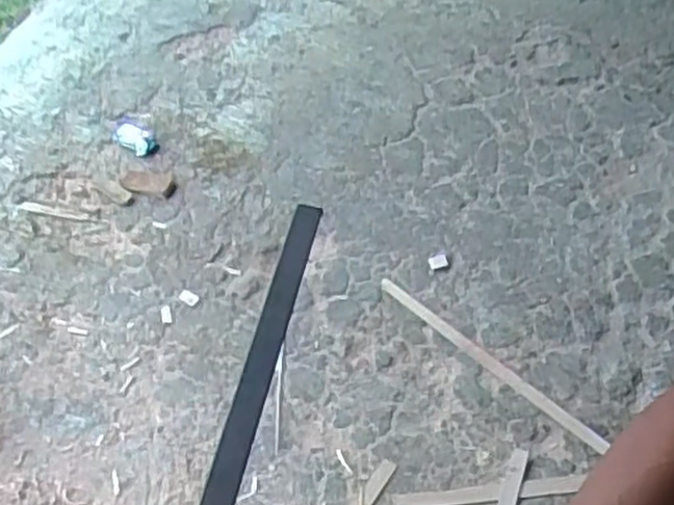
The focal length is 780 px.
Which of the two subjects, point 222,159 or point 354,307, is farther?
point 222,159

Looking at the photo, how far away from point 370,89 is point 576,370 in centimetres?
83.4

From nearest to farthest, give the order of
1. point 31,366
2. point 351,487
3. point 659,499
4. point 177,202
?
point 659,499, point 351,487, point 31,366, point 177,202

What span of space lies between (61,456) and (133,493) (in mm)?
145

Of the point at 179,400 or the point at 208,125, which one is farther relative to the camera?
the point at 208,125

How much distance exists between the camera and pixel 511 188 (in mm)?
1702

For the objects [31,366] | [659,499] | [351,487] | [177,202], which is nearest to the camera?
[659,499]

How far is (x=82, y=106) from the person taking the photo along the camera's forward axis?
5.915ft

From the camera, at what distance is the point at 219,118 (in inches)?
71.44

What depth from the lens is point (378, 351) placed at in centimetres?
147.5

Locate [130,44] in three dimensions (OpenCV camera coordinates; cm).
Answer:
(-47.2, -47.7, 191.1)

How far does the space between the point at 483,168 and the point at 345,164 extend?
30.7 centimetres

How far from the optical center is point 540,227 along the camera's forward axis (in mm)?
1643

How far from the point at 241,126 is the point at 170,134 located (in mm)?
156

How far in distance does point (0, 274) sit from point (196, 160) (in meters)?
0.456

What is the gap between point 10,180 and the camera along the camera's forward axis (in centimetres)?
171.4

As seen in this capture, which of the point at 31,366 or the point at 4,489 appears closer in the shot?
the point at 4,489

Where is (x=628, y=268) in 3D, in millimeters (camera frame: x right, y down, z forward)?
(605, 32, 1575)

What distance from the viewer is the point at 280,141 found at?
5.835ft

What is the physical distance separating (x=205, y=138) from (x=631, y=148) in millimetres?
971

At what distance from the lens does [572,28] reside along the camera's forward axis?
2017 mm

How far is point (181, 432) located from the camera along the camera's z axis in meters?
1.384

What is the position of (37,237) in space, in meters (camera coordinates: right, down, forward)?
(-0.595, -0.026, 1.634)
